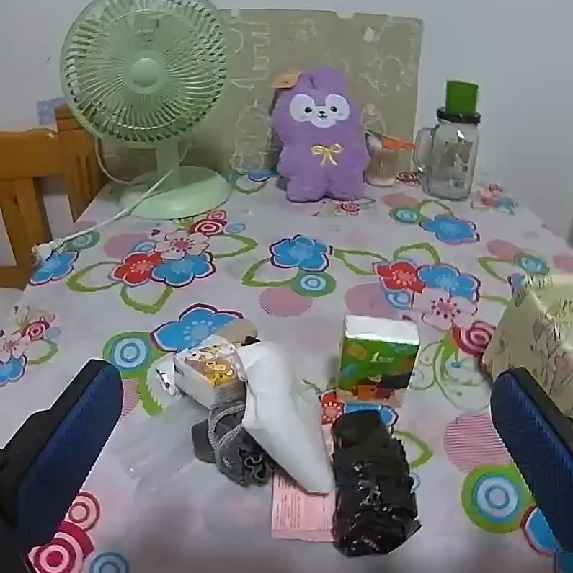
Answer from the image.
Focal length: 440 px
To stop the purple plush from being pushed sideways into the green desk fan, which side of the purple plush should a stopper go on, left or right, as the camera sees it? Left
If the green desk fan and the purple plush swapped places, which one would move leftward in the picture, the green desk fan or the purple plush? The purple plush
